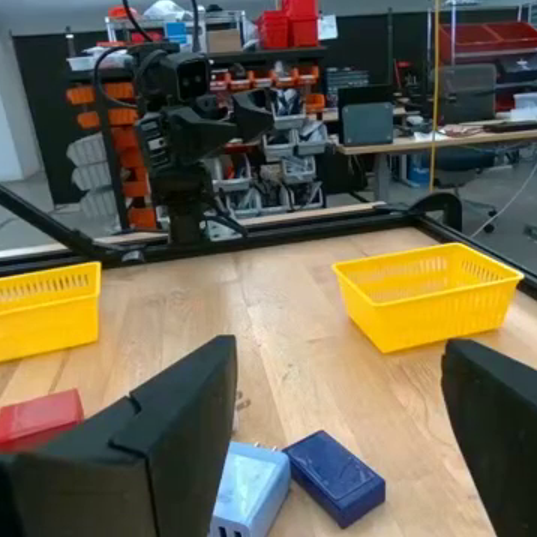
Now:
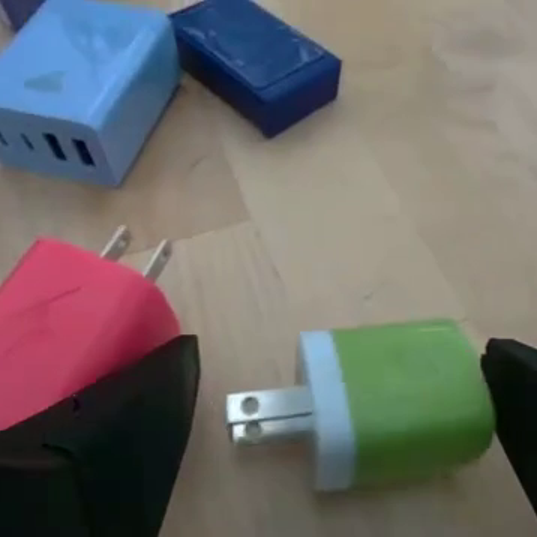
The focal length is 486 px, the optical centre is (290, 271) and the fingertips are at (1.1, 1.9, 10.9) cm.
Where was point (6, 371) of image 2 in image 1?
out of view
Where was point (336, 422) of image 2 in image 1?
out of view
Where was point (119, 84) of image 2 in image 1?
[261, 498]
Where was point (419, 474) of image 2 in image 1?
out of view
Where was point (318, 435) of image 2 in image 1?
out of view
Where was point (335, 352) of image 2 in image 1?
out of view
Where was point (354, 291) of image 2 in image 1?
out of view
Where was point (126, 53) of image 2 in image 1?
[265, 478]
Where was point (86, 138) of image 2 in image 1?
[241, 531]
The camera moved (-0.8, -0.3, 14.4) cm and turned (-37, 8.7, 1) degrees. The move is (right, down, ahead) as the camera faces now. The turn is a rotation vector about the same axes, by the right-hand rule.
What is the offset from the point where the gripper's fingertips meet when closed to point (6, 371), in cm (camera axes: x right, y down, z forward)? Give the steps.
Match in image 1: out of view, so can't triangulate
Depth by eye ≈ 9.2 cm
Right of the camera = (x - centre x) × depth / focal length = (6 - 290) × 9.2 / 486 = -5.4 cm
Down from the camera = (y - centre y) × depth / focal length = (371 - 271) × 9.2 / 486 = 1.9 cm
From the fingertips = (right, down, depth) - fingertips = (-5.4, 1.9, 9.2) - (1.1, 1.9, 10.9) = (-6.5, 0.0, -1.7) cm
Between the fingers? no
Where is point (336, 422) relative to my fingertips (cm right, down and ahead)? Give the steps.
Match in image 1: out of view, so can't triangulate
Depth by eye ≈ 9.3 cm
Right of the camera = (x - centre x) × depth / focal length = (336 - 290) × 9.3 / 486 = 0.9 cm
Down from the camera = (y - centre y) × depth / focal length = (422 - 271) × 9.3 / 486 = 2.9 cm
From the fingertips = (right, down, depth) - fingertips = (0.9, 2.9, 9.3) - (1.1, 1.9, 10.9) = (-0.2, 1.0, -1.6) cm
Between the fingers? yes
